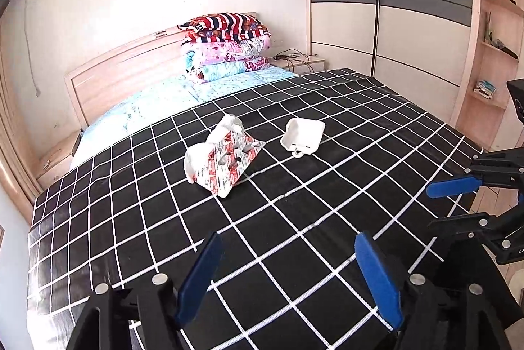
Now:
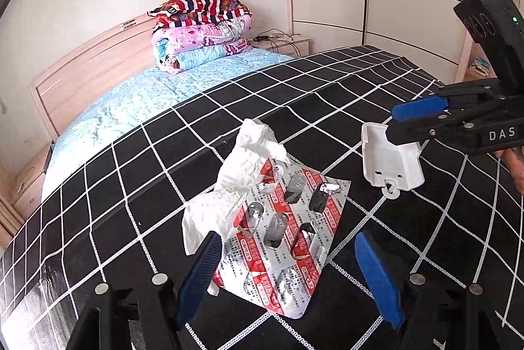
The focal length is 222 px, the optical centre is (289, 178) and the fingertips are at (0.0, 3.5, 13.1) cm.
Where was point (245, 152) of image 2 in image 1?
[222, 127]
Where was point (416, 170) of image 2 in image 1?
[316, 142]
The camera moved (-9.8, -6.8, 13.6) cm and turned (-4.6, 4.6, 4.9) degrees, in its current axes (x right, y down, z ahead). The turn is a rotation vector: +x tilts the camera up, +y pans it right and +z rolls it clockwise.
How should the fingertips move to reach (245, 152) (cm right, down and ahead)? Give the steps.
Match in image 1: (222, 127)
Lens distortion: too large to triangulate
Depth ≈ 15.5 cm
Right of the camera = (x − centre x) × depth / focal length = (245 − 289) × 15.5 / 222 = -3.1 cm
Down from the camera = (y − centre y) × depth / focal length = (152 − 178) × 15.5 / 222 = -1.8 cm
Offset = (right, down, depth) − fingertips = (-3.1, -1.8, 15.5) − (0.0, 3.5, 13.1) = (-3.1, -5.3, 2.4) cm
Between the fingers? no
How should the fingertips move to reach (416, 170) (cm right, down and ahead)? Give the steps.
Match in image 1: (316, 142)
Lens distortion: too large to triangulate
Depth ≈ 16.4 cm
Right of the camera ≈ 10.7 cm
Down from the camera ≈ -0.6 cm
Offset = (right, down, depth) − fingertips = (10.7, -0.6, 16.4) − (0.0, 3.5, 13.1) = (10.7, -4.1, 3.3) cm
Between the fingers? no
